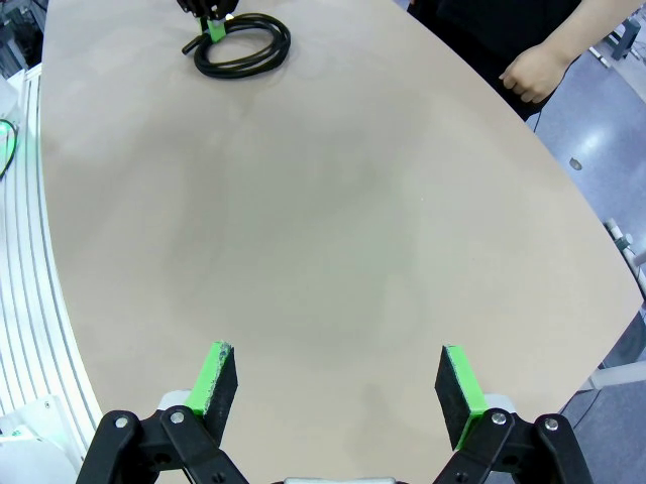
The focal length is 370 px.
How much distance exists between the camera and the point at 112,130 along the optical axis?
38.6cm

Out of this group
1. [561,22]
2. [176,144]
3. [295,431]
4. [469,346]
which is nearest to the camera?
[295,431]

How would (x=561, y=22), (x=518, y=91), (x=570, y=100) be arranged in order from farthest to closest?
(x=570, y=100) > (x=518, y=91) > (x=561, y=22)

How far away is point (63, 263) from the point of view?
1.048ft

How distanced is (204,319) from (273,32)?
395 millimetres

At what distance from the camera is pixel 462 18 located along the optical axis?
56.4 cm

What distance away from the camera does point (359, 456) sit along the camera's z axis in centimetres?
27.5

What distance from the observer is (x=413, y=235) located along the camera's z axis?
0.354 meters

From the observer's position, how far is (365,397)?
0.968 feet

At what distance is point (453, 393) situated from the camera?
0.350 ft

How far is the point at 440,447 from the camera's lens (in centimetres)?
28.0

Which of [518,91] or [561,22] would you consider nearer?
[561,22]

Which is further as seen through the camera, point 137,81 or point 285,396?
point 137,81

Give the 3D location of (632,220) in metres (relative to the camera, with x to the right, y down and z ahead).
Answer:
(1.645, -0.162, 1.452)

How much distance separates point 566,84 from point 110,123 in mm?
2453

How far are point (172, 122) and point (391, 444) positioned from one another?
16.35 inches

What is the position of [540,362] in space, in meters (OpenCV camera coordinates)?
(0.217, 0.113, 0.312)

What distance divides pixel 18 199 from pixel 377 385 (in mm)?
686

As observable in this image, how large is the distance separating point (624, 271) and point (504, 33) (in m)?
0.471

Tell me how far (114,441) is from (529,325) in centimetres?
36.5

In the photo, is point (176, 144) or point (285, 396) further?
point (176, 144)

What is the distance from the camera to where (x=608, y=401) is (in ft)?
3.651

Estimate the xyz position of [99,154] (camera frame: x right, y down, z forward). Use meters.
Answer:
(-0.274, -0.116, 0.372)
